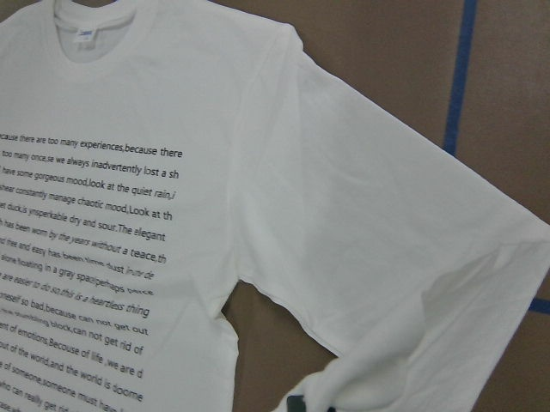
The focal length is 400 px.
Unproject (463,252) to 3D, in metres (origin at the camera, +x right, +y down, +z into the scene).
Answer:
(0.147, 0.038, 0.312)

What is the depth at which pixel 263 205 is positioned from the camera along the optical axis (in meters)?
0.382

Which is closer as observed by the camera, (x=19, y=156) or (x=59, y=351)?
(x=59, y=351)

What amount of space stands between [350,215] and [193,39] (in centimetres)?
26.2

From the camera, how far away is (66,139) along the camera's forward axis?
0.491m

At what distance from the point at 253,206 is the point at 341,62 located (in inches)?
6.26

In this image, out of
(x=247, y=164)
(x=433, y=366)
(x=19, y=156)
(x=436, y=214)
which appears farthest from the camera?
(x=19, y=156)

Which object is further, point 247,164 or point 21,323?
point 21,323

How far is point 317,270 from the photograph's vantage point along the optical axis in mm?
355

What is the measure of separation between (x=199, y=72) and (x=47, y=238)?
272mm

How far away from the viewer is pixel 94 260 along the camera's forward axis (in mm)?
448

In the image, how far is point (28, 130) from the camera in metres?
0.519

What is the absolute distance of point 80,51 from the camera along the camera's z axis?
50.0 cm

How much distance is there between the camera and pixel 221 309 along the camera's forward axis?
383mm

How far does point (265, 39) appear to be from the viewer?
0.402 meters

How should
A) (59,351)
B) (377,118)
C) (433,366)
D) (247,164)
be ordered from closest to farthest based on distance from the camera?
(433,366) < (377,118) < (247,164) < (59,351)

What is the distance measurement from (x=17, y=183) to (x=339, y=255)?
1.414ft

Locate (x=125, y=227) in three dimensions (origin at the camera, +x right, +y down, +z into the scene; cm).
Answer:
(-16.6, 2.5, 43.7)

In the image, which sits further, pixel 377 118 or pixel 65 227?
pixel 65 227

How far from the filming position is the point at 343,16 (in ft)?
1.229

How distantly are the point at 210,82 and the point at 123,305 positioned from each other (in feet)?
0.834

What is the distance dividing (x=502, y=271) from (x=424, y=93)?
0.157m

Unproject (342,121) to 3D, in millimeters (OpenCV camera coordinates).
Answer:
(61, -76, 362)
